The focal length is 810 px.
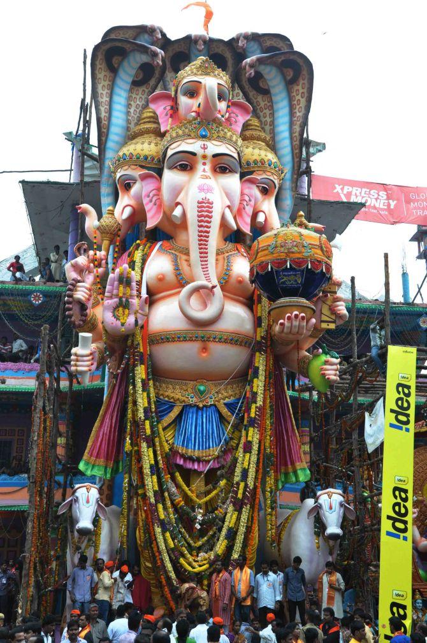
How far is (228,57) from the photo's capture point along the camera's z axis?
11469 millimetres

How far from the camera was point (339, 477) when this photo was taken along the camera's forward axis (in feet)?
37.3

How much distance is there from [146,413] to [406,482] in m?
2.93

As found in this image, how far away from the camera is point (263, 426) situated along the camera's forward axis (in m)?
9.23

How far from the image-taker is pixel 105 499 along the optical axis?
33.3ft

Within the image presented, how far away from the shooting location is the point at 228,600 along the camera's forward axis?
8.34m

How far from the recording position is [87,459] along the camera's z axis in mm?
9438

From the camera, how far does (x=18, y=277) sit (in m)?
16.4

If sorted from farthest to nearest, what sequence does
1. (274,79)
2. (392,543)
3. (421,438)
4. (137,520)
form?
1. (421,438)
2. (274,79)
3. (137,520)
4. (392,543)

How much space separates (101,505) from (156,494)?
748 mm

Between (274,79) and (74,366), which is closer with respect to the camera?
(74,366)

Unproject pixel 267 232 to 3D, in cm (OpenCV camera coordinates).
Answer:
(67, -109, 997)

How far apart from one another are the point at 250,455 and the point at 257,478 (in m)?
0.26

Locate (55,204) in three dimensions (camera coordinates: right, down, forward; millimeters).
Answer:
(-3122, -2299, 16016)

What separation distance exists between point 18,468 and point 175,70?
7.31 meters

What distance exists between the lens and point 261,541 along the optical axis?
958cm

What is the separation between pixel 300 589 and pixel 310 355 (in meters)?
2.61

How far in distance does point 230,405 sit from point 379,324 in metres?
1.97

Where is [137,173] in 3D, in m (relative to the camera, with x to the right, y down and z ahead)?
(-0.97, -1.88, 10.30)

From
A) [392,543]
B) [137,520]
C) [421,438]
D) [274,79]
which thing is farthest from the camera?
[421,438]

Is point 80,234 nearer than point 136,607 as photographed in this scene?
No

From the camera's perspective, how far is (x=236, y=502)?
878 cm
